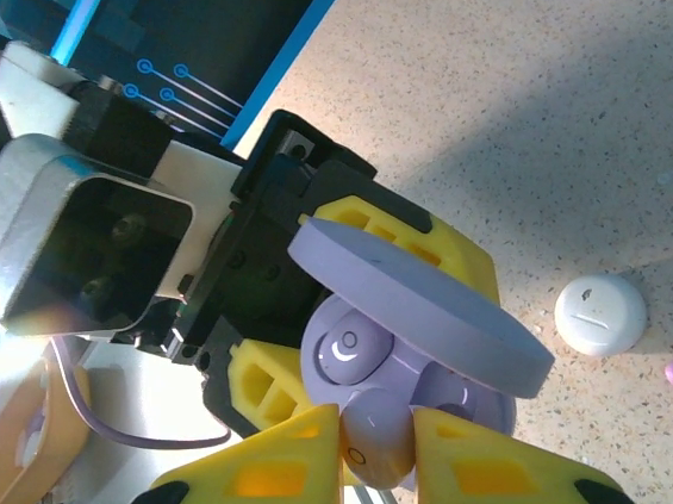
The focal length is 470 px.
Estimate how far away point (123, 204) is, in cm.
10.8
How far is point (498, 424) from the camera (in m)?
0.105
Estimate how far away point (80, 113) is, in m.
0.108
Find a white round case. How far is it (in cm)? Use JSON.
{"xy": [599, 313], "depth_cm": 26.5}
